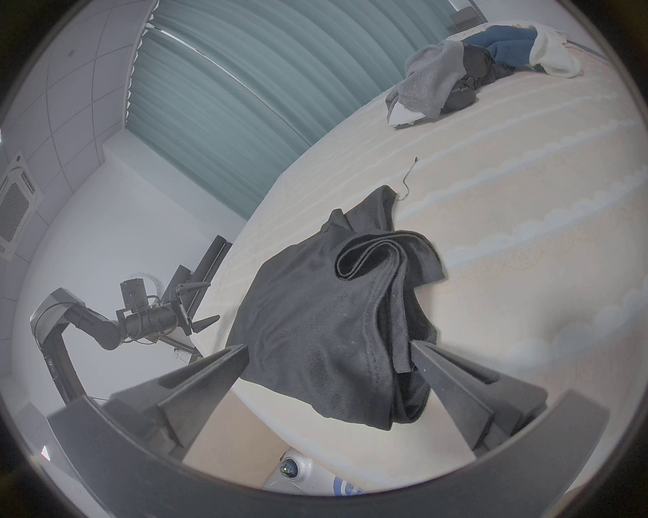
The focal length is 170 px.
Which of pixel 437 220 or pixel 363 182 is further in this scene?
pixel 363 182

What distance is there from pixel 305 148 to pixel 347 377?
5.997ft

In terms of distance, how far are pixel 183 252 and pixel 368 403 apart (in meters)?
2.897

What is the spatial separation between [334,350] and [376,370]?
38 millimetres

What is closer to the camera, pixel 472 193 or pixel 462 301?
pixel 462 301

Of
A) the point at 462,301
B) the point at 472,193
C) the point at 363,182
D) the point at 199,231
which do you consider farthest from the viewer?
the point at 199,231

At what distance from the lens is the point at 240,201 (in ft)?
7.444

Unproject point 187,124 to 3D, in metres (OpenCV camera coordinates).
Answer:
(-1.572, -1.551, 1.360)

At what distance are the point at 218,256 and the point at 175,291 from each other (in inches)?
87.63

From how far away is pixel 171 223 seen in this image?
204.5 centimetres

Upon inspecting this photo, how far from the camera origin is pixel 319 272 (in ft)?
0.662

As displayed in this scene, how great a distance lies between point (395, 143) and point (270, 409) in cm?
44.4

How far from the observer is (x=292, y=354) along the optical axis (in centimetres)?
15.2

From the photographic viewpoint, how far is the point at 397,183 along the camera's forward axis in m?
0.208

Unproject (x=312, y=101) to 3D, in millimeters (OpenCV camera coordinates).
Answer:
(-94, -1309, 1140)

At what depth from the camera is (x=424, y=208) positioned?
157 mm

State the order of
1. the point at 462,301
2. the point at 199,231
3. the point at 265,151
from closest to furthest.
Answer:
the point at 462,301, the point at 265,151, the point at 199,231

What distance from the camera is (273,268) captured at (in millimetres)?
303

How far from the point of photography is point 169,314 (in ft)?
0.947

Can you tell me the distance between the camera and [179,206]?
1.896 metres

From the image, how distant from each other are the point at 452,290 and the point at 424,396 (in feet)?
0.228

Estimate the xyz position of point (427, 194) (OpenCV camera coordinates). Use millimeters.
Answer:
(111, -70, 164)

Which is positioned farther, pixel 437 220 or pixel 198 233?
pixel 198 233
